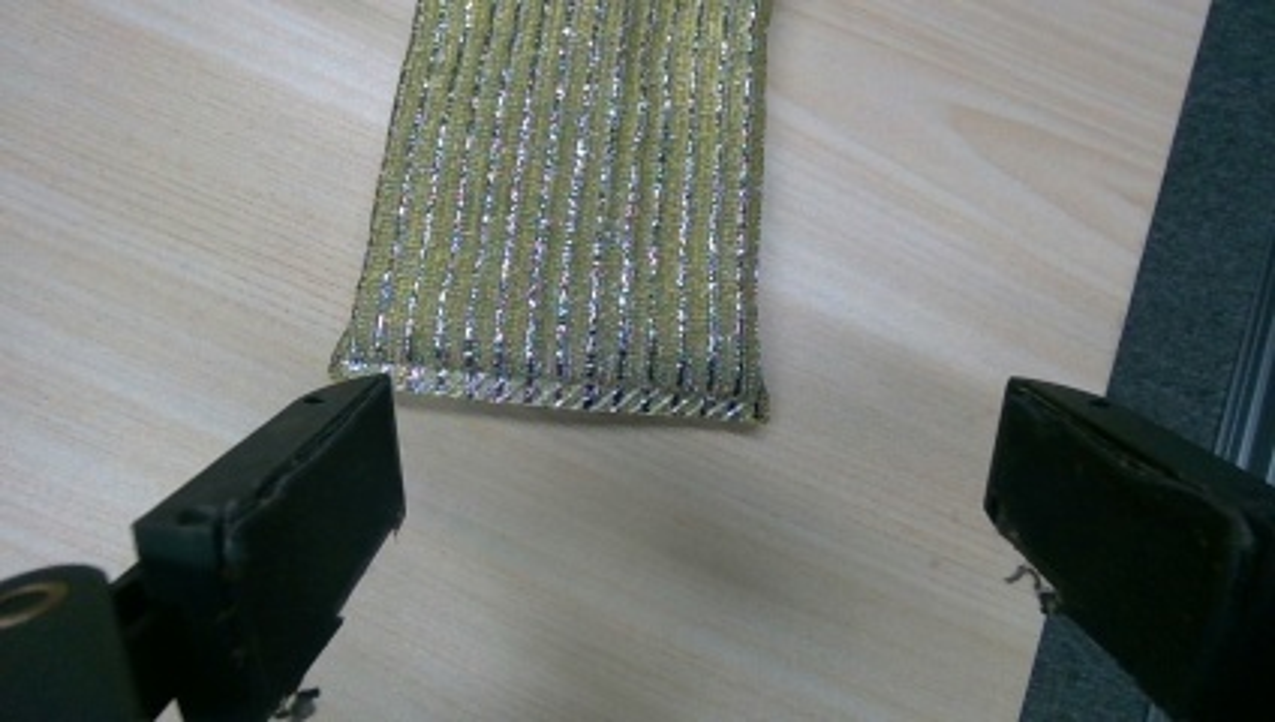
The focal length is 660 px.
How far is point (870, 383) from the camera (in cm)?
15.4
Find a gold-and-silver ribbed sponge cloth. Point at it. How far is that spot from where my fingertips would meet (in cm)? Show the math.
Where the fingertips would meet: pixel (688, 398), depth: about 11.2 cm
Gold-and-silver ribbed sponge cloth: pixel (560, 278), depth: about 15.3 cm
Ahead = object depth - fingertip depth = 15.3 - 11.2 = 4.1 cm
Right of the fingertips: about -2.6 cm
Down from the fingertips: about -2.6 cm
Total distance = sqrt(ahead^2 + right^2 + down^2) = sqrt(4.1^2 + (-2.6)^2 + (-2.6)^2) = 5.5 cm
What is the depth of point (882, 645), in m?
0.142
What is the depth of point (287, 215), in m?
0.153
